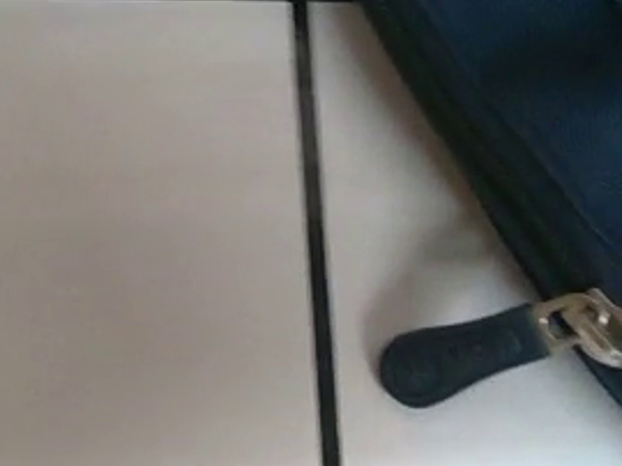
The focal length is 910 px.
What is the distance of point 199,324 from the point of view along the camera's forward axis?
160 mm

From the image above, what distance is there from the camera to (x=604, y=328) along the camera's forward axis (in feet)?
0.488

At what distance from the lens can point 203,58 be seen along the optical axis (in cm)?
16.9

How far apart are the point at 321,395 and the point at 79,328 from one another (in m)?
0.044

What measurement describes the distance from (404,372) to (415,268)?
0.020 metres

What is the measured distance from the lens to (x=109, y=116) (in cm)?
16.3

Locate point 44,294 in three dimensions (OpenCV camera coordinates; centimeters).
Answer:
(-4.6, 1.1, 15.5)

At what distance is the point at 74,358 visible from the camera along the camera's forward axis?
154 millimetres

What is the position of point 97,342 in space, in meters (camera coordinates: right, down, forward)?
(-0.037, 0.019, 0.155)

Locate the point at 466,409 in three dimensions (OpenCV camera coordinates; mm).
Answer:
(29, 33, 168)

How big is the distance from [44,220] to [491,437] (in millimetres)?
90

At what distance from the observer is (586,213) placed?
156mm

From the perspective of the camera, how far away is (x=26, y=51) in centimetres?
16.1

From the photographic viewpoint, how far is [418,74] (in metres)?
0.162

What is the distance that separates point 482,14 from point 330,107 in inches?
1.27

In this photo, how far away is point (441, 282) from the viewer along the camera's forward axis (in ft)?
0.560

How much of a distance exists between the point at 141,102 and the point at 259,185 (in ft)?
0.085
